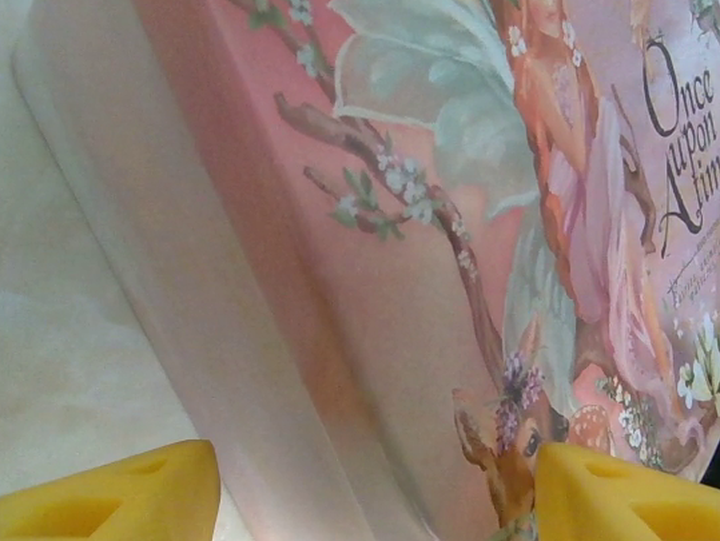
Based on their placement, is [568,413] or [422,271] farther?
[568,413]

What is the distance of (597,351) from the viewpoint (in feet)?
0.369

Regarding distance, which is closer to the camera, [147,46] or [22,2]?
[147,46]

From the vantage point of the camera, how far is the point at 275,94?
66 mm

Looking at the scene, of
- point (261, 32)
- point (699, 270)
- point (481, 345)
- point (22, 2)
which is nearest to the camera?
point (261, 32)

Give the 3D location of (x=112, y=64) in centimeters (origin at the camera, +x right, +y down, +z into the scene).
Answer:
(-3.9, -3.3, 8.4)

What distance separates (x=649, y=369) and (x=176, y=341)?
11.5 cm

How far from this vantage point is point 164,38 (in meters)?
0.070

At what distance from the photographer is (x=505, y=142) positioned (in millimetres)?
92

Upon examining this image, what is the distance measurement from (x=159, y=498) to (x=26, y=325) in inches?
2.69

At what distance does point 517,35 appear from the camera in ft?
0.318

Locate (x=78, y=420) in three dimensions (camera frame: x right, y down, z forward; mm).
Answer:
(-66, 35, 122)

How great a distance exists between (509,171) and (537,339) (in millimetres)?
31

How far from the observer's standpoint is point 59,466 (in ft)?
0.391

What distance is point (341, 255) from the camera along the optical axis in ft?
0.229

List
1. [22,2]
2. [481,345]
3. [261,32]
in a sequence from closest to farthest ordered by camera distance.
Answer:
[261,32] → [481,345] → [22,2]

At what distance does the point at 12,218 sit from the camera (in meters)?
0.117

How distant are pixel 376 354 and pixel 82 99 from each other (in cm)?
7.5

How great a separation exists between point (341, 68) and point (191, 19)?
20mm

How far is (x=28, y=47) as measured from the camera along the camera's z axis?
0.352ft

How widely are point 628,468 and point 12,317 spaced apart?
0.409ft

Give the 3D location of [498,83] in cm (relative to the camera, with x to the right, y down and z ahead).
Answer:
(2.4, -3.3, 9.2)
